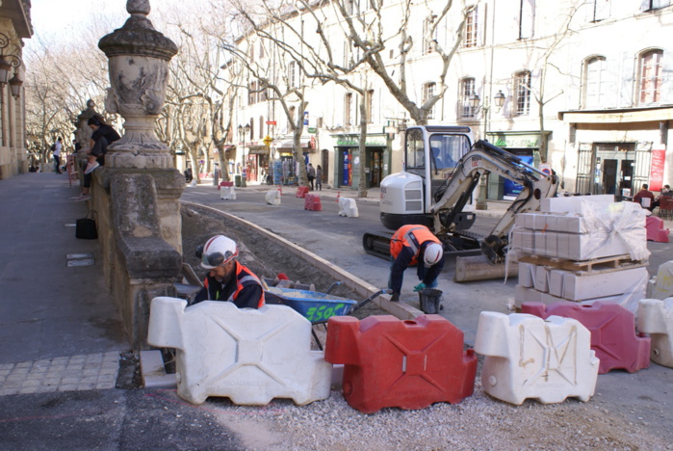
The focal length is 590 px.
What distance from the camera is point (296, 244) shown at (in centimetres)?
1367

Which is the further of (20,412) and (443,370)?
(443,370)

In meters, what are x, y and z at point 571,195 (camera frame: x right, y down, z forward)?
(3.78, -0.49, 9.56)

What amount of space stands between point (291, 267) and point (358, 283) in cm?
289

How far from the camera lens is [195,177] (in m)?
46.7

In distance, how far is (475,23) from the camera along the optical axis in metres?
29.1

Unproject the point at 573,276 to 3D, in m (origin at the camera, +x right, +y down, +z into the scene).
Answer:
(2.65, 0.57, 6.64)

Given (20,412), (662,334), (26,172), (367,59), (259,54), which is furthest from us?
(259,54)

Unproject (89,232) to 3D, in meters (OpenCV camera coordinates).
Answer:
(-4.03, 0.12, 9.68)

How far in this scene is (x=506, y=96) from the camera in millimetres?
27703

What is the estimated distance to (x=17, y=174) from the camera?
2998 cm

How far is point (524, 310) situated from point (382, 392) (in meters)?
2.02

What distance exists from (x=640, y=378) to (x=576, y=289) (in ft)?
4.57

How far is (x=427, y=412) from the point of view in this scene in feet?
14.5

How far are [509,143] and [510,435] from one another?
2516cm

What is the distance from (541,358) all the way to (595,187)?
71.7 feet

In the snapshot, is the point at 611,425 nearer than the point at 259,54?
Yes

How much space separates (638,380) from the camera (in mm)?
5320

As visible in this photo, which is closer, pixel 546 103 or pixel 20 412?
pixel 20 412

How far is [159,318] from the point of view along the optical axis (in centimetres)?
416

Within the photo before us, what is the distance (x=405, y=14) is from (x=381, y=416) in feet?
71.1

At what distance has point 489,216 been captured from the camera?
21.6 metres

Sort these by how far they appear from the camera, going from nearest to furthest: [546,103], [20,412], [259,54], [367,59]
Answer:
[20,412] → [367,59] → [546,103] → [259,54]
